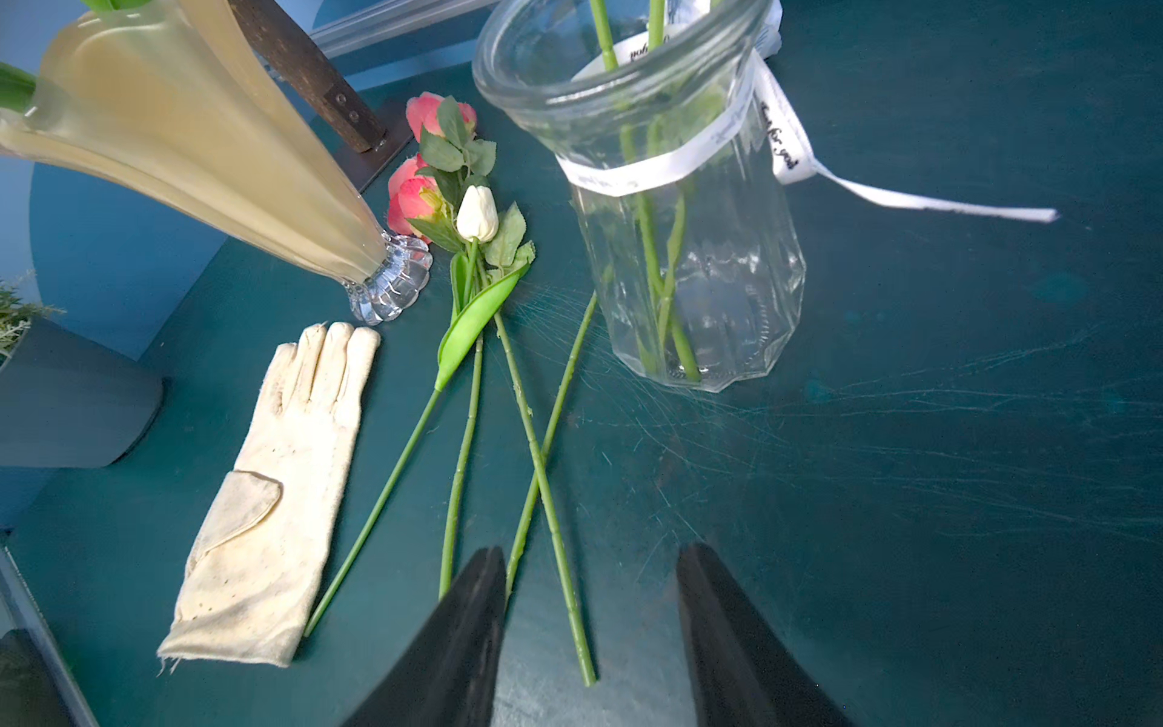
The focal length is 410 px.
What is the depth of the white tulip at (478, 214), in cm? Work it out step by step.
Real size ≈ 4.2 cm
Endpoints: (475, 237), (483, 186)
Size in the image = sqrt((483 - 475)^2 + (237 - 186)^2) = 52 px
Depth = focal length * real size / size in the image = 410 * 4.2 / 52 = 33.1 cm
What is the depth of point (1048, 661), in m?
0.150
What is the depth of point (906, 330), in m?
0.217
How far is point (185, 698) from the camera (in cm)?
28.1
